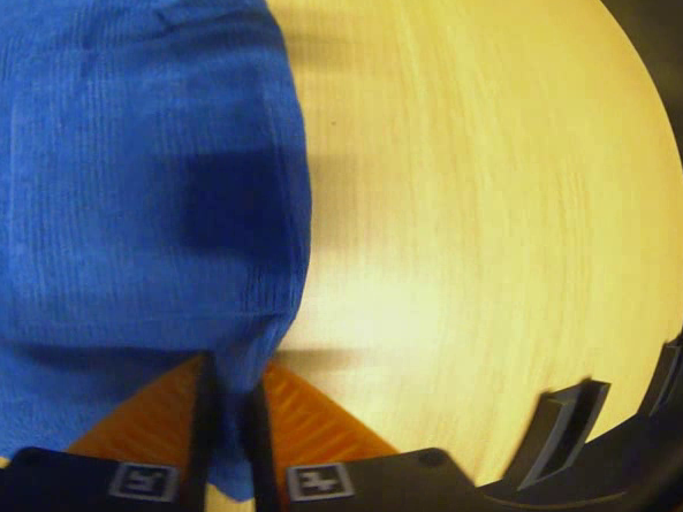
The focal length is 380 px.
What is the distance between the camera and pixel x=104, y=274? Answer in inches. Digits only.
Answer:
4.5
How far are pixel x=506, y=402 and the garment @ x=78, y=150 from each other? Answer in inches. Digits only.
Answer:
9.3
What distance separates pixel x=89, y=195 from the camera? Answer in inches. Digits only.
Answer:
4.4
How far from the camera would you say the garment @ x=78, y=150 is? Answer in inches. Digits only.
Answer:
4.4
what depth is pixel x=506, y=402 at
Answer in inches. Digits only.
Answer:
6.4
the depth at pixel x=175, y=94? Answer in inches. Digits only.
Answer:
4.9
